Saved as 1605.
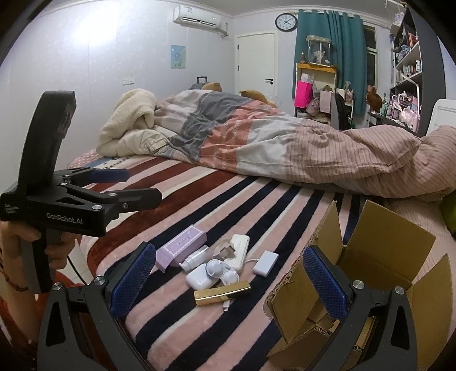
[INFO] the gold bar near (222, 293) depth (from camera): 24cm
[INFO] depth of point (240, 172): 57cm
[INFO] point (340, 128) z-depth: 149cm
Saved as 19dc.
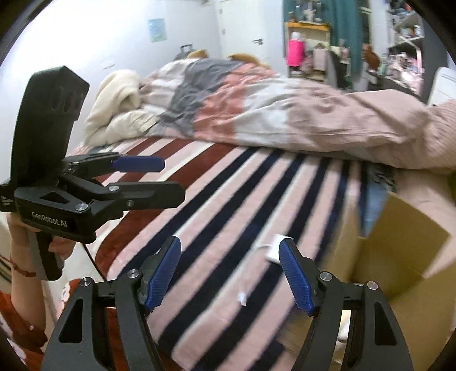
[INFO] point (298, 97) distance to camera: 43cm
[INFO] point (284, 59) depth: 210cm
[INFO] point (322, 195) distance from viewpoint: 36cm
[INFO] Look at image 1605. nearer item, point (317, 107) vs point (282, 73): point (317, 107)
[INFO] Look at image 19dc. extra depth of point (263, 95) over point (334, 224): 16cm
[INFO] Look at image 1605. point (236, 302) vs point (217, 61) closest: point (236, 302)
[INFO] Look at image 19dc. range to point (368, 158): 38cm
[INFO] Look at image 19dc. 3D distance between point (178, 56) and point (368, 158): 252cm
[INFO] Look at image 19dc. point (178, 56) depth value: 179cm
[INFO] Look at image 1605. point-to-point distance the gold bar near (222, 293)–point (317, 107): 263cm
